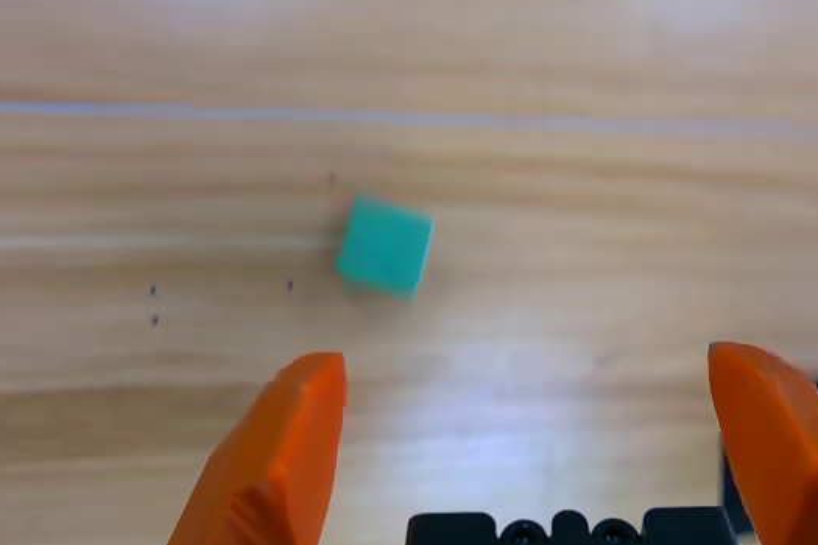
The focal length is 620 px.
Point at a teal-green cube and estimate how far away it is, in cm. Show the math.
Position in the image: (387, 242)
Endpoints: (346, 235), (426, 257)
Span in the image = √((426 − 346)² + (257 − 235)²) = 83 px
Physical span ≈ 4.0 cm
Distance = focal length × physical span ÷ span in the image = 620 × 4.0 ÷ 83 = 29.9 cm
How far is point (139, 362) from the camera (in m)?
0.321
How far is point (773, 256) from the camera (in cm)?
38.5
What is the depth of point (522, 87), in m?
0.349
